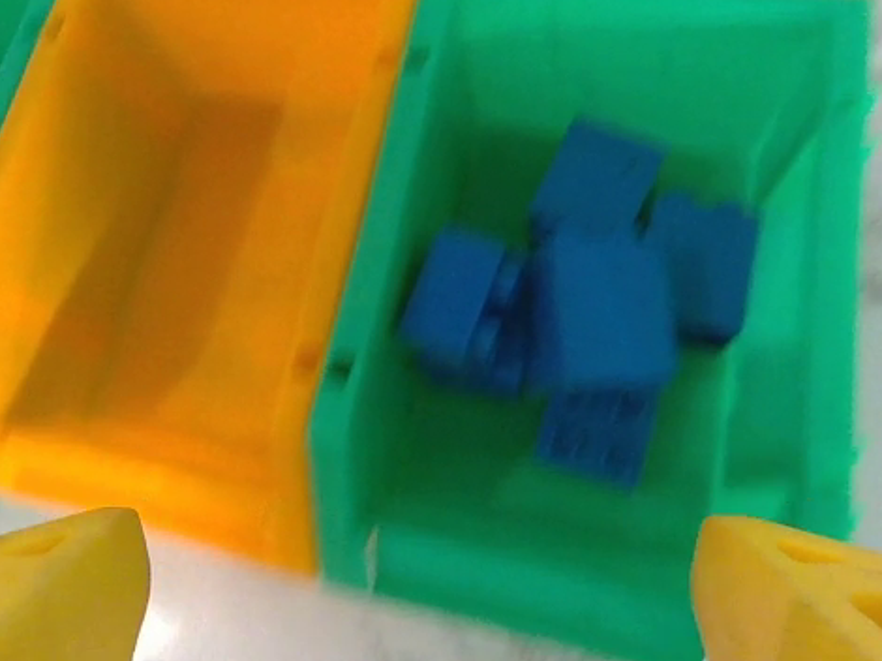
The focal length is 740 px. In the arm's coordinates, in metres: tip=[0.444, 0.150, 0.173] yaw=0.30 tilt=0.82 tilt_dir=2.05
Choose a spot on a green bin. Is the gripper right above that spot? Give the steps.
Green bin: at (642, 14)
Spot straight below the gripper: (501, 553)
Error right in the image: about 0.047 m
Error up in the image: about 0.137 m
Image right, in the arm's axes = (cos(yaw), sin(yaw)) = (cos(0.30), sin(0.30)) = (0.955, 0.296)
Image up, in the arm's axes = (-sin(yaw), cos(yaw)) = (-0.296, 0.955)
Move = error right * image right + error up * image up = 0.047 * (0.955, 0.296) + 0.137 * (-0.296, 0.955) = (0.004, 0.145) m
Target = tip + move = (0.444, 0.150) + (0.004, 0.145) = (0.448, 0.295) m
Distance to move = sqrt(0.004^2 + 0.145^2) = 0.145 m
Lined up (within 0.02 m)? 0.145 >= 0.02, so no
